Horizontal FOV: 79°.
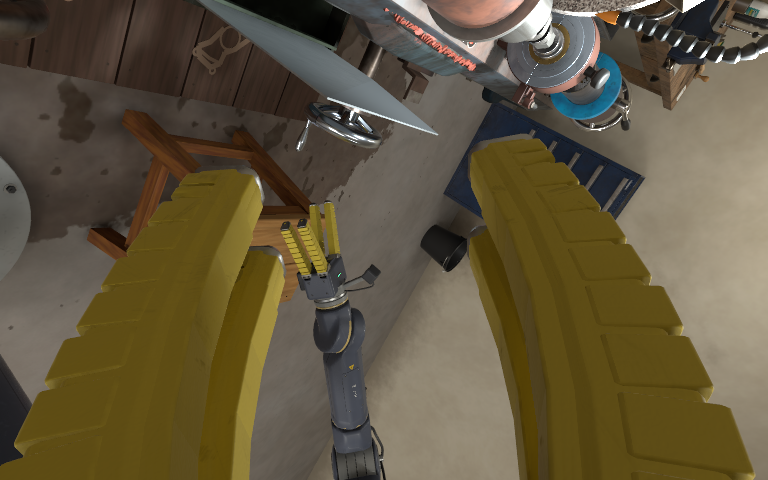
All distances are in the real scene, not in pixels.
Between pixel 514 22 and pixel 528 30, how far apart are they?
8.7cm

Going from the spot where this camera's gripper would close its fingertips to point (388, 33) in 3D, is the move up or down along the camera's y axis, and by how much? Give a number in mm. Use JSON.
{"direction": "up", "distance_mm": 226}

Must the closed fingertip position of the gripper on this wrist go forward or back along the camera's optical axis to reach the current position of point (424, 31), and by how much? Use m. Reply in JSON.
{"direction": "forward", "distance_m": 0.384}

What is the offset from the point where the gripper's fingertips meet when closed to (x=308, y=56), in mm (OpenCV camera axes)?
(-90, -223, 438)

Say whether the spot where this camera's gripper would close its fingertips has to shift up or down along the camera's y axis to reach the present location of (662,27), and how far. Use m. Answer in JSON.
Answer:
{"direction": "up", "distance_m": 0.209}

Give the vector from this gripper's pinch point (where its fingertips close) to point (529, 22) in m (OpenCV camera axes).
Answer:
(0.147, -0.207, 0.312)

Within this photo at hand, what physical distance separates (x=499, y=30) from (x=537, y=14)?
0.081 m

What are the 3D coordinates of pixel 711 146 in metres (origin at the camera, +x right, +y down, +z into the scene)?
(1.927, -0.550, 2.759)

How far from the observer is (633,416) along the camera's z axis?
2.47 inches

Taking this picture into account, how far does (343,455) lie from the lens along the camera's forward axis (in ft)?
3.247

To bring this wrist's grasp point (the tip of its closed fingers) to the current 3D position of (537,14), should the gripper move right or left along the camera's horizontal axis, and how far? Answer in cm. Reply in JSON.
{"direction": "right", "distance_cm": 15.4}

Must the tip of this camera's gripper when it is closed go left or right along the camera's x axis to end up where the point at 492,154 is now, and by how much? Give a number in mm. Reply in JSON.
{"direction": "right", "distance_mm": 34}

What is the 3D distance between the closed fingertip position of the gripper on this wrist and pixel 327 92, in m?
0.344

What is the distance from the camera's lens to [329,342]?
858mm

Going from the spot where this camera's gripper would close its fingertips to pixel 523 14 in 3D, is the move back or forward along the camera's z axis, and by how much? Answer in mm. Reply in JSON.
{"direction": "forward", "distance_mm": 247}

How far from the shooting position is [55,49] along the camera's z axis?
3.075 feet

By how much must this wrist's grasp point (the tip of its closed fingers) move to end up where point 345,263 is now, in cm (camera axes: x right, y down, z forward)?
(-21.3, 13.9, 250.6)

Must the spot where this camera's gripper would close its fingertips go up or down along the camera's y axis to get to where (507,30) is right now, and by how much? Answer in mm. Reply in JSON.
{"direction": "up", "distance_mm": 174}

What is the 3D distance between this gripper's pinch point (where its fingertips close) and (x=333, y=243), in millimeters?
739
